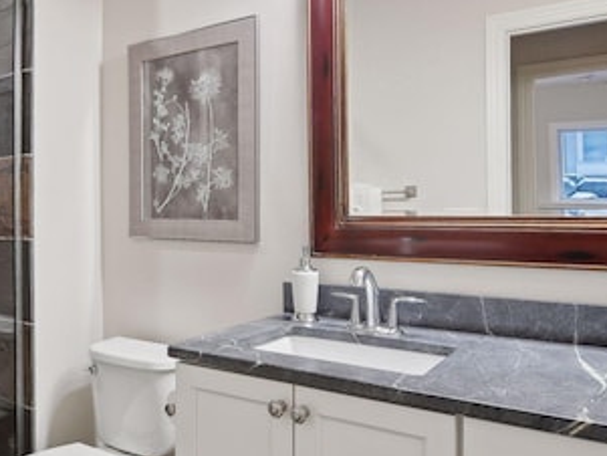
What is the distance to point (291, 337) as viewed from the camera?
5.14ft

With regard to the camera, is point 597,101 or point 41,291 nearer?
point 597,101

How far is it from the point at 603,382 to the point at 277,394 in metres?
0.59

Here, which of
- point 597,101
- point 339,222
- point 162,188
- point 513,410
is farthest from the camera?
point 162,188

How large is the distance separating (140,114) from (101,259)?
1.93ft

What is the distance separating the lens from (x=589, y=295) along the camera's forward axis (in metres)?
1.41

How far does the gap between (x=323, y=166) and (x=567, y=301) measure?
2.32ft

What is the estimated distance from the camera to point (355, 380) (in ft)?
3.52

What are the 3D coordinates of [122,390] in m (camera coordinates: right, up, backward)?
(-0.59, -0.53, -1.82)

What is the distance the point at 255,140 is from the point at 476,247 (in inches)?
28.8

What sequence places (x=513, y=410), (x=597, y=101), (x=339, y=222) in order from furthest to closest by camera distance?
1. (x=339, y=222)
2. (x=597, y=101)
3. (x=513, y=410)

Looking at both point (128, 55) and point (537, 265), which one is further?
point (128, 55)

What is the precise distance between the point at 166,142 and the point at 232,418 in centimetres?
110

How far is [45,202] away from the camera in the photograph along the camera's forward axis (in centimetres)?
197

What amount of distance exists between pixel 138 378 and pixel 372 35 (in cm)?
125

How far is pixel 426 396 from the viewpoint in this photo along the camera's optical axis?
101 cm

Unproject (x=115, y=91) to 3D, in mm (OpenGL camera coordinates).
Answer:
(-727, 523, -2156)

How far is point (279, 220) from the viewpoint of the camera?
1799mm

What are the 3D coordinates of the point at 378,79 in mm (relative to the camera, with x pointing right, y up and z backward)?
(198, 412, -1651)

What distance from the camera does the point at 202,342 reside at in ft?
4.40

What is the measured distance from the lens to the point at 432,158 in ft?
5.22

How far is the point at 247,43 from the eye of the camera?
5.99 feet

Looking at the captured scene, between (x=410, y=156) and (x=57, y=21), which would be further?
(x=57, y=21)
